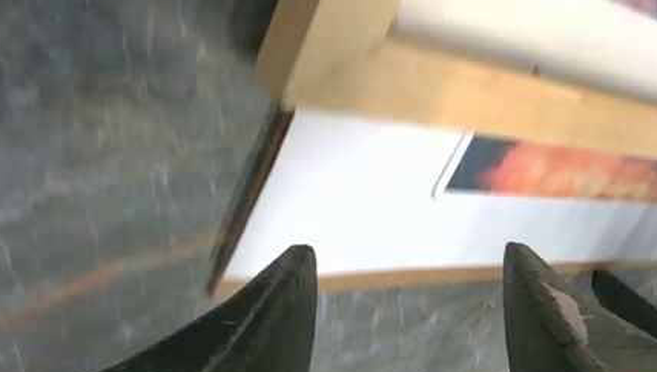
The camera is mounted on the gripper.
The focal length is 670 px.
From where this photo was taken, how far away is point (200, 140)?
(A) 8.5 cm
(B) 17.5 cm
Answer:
(B) 17.5 cm
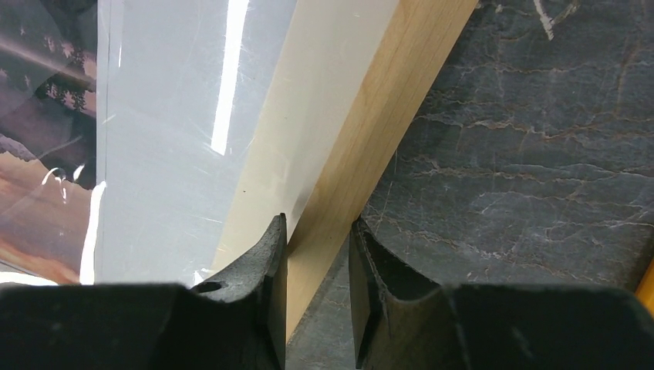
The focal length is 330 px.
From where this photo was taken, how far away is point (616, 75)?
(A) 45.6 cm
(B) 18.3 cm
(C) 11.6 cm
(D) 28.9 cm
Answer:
(C) 11.6 cm
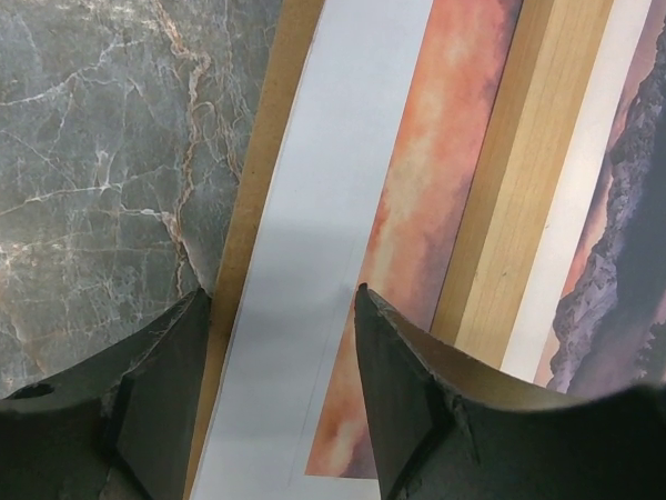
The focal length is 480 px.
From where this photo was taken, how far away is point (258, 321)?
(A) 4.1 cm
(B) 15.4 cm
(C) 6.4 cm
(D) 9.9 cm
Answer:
(B) 15.4 cm
